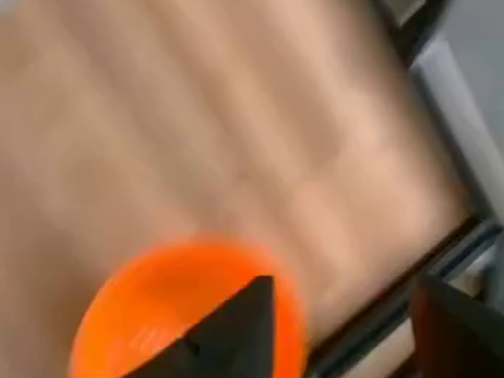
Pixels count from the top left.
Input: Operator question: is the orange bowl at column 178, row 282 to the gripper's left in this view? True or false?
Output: true
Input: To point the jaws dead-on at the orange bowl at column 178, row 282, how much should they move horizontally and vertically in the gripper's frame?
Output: It's 8.7 centimeters left and 8.3 centimeters down in the gripper's frame.
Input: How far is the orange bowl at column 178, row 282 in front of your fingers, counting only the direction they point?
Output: Around 15.5 centimeters forward.
